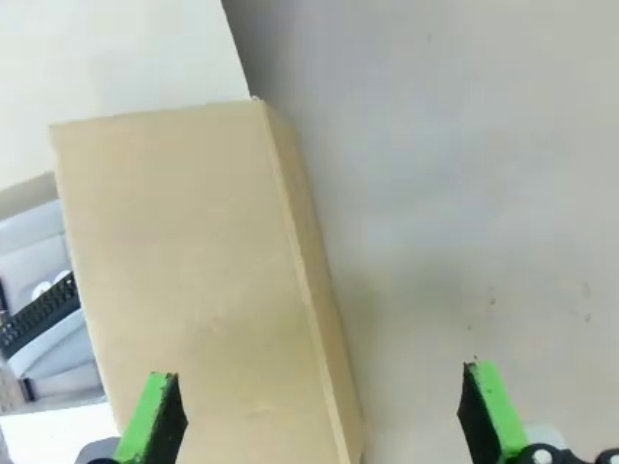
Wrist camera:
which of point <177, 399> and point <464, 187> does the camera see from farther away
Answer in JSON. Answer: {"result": "point <464, 187>"}
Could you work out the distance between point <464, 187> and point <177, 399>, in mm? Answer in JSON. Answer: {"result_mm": 296}
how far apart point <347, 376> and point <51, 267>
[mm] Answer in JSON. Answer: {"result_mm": 246}
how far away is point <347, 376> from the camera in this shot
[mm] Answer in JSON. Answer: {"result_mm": 358}
